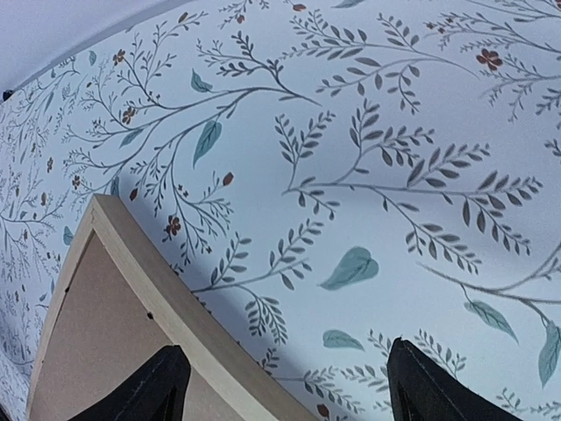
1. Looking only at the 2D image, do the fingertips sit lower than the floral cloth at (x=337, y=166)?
yes
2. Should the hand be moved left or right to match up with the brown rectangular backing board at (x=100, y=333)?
left
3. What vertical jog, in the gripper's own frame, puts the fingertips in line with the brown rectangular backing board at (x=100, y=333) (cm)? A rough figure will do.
7 down
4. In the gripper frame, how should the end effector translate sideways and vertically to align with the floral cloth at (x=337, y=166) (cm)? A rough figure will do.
3 to the right, then 4 up
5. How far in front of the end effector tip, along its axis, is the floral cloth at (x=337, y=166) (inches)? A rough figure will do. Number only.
3
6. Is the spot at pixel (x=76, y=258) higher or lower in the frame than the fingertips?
higher
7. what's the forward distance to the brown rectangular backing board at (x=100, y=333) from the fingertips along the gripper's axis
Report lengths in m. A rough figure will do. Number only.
0.06
